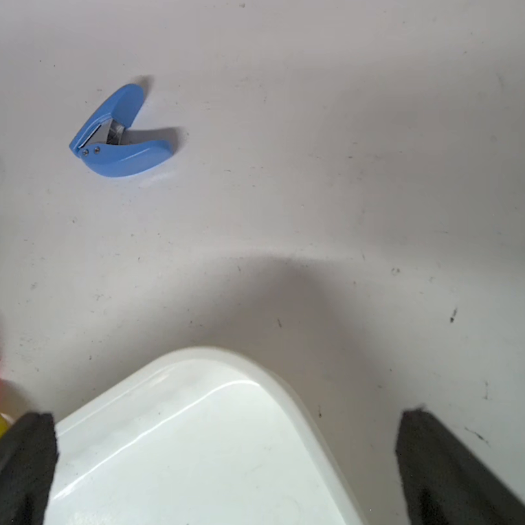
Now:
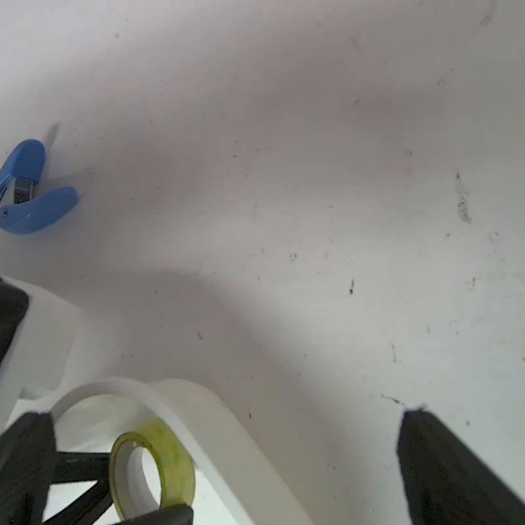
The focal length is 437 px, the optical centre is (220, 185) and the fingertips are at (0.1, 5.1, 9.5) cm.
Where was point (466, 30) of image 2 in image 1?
out of view
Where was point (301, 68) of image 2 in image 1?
[438, 90]
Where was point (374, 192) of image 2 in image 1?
[494, 230]
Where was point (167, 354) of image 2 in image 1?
[241, 333]
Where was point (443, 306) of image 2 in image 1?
out of view
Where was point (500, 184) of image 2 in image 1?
out of view
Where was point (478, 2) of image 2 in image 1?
out of view
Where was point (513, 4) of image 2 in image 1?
out of view
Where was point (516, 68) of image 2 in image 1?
out of view
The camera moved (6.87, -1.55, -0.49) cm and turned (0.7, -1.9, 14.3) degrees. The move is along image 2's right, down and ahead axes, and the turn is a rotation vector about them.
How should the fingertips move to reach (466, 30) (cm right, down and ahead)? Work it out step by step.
In image 1: out of view, so can't triangulate
Depth by eye ≈ 21.5 cm
Right of the camera ≈ 12.1 cm
Down from the camera ≈ -7.1 cm
Offset = (right, down, depth) - fingertips = (12.1, -7.1, 21.5) - (0.1, 5.1, 9.5) = (12.0, -12.2, 12.0) cm
Would closing now pinch that exact spot? no
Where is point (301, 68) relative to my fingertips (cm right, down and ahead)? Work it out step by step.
In image 1: (438, 90)
Lens distortion: small
With the camera's turn undone = (438, 90) rotated by (-0.7, 1.9, -14.3) degrees = (425, 41)
Disparity in x = 425 - 301 = 124 px
Pixels from centre = 425 - 220 = 205 px
Depth = (focal length · move right - pixels from centre · move ahead) / disparity = (437 · 6.87 - 205 · (-0.49)) / 124 = (3002.19 - (-100.45)) / 124 = 3102.64 / 124 = 25.0 cm
Right of the camera ≈ 4.6 cm
Down from the camera ≈ -6.2 cm
Offset = (right, down, depth) - fingertips = (4.6, -6.2, 25.0) - (0.1, 5.1, 9.5) = (4.5, -11.3, 15.5) cm
Would closing now pinch that exact spot? no
